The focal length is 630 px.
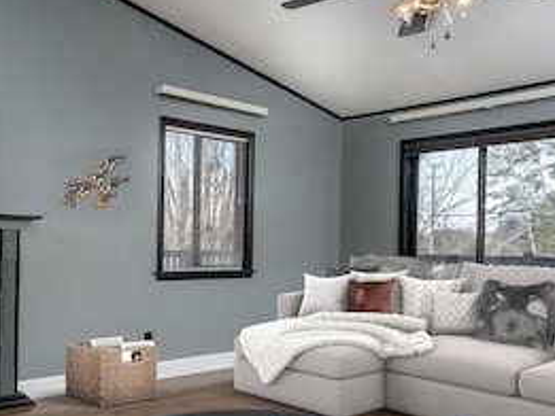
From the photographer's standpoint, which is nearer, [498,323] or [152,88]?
[498,323]

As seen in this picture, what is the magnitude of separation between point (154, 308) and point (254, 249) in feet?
4.06

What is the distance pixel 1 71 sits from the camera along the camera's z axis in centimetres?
418

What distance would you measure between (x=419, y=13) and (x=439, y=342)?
86.1 inches

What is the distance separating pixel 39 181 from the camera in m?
4.34

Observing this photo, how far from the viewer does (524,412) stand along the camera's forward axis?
11.8ft

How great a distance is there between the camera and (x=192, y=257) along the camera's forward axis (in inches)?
215

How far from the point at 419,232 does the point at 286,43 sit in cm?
225

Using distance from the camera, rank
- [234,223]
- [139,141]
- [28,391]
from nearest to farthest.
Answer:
[28,391] → [139,141] → [234,223]

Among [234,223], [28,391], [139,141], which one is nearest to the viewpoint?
[28,391]

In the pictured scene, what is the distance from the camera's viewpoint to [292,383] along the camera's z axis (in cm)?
419

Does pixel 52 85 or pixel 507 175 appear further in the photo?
pixel 507 175

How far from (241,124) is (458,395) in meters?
3.02

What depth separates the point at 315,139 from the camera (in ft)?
21.3

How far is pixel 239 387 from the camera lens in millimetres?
4532

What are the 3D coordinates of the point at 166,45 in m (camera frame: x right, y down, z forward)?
(-0.92, -1.31, 5.17)

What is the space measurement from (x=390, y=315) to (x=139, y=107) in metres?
2.47

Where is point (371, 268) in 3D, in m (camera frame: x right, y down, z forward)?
(0.72, 0.49, 5.15)

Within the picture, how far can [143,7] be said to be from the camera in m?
4.97

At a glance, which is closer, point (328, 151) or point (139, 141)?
point (139, 141)

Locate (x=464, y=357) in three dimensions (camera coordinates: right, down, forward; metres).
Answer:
(1.10, 0.90, 3.92)

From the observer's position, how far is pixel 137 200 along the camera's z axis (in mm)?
4931

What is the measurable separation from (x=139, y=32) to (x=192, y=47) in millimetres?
533
